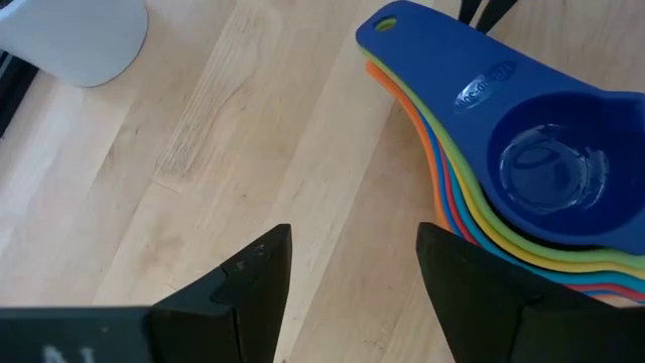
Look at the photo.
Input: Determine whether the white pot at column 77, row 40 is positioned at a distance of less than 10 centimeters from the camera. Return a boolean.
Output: False
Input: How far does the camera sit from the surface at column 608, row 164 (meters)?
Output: About 0.118 meters
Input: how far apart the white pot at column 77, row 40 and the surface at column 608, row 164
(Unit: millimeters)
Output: About 309 millimeters
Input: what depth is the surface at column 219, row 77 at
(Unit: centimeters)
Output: About 23.9 centimeters
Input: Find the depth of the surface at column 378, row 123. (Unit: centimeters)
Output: About 20.3 centimeters
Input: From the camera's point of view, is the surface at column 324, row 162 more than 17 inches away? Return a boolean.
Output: False
